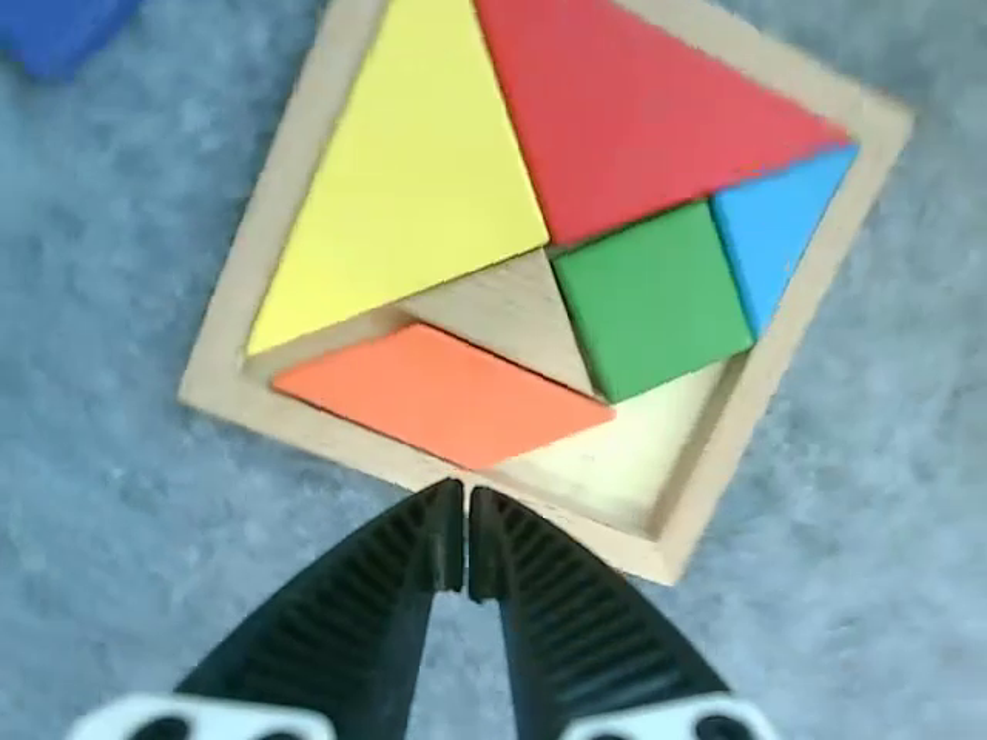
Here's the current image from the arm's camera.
| the green square_width | 1.4 inches |
| measured distance the green square at (656, 293) to the small plain-wood triangle at (517, 316) | 1.2 inches |
| the square wooden tray distance to camera | 5.6 inches |
